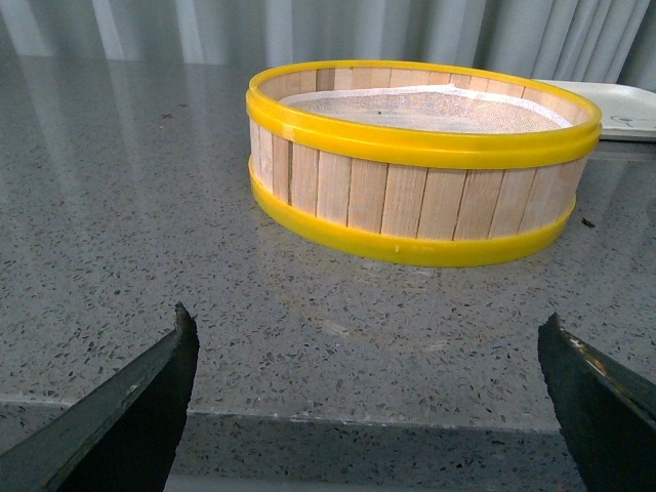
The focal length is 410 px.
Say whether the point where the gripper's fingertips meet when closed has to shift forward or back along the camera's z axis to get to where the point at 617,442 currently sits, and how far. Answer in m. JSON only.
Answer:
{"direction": "back", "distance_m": 0.025}

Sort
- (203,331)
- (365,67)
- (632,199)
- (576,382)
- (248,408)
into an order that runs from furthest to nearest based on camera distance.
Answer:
(365,67) → (632,199) → (203,331) → (248,408) → (576,382)

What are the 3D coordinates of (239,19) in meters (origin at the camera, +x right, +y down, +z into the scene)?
(-0.154, -0.405, 0.708)

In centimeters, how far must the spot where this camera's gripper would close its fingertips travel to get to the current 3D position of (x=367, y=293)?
9.0

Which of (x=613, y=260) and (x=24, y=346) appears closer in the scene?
(x=24, y=346)

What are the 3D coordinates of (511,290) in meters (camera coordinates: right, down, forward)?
(0.090, 0.019, 0.199)

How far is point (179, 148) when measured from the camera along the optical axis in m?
0.351

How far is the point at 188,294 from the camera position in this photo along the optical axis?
0.185 m

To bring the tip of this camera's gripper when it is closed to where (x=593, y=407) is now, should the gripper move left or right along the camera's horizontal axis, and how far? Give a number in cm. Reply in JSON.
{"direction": "right", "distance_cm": 4.5}

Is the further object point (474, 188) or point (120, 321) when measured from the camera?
point (474, 188)

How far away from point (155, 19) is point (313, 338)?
29.71 inches

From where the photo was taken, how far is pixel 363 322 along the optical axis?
0.573 feet

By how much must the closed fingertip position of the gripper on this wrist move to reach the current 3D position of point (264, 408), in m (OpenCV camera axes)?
(-0.030, 0.031, 0.036)

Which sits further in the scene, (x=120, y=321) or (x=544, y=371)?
(x=120, y=321)

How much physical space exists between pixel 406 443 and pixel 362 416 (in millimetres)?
18

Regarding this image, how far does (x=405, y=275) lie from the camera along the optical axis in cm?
20.6

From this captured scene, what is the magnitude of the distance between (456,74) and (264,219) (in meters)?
0.227

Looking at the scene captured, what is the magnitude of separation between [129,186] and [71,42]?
2.080ft

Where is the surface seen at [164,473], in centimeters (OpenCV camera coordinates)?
(-3.4, 4.6, 8.4)

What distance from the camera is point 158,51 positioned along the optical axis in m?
0.732

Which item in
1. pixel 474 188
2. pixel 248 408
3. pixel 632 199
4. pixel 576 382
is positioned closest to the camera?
pixel 576 382

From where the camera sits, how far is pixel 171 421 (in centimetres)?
8.6

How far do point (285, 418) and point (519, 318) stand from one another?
11.2 centimetres

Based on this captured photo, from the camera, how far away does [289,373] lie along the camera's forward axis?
5.92 inches

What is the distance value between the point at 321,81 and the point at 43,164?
0.228 metres

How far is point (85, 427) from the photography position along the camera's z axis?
65mm

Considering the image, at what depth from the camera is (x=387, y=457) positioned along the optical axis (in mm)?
141
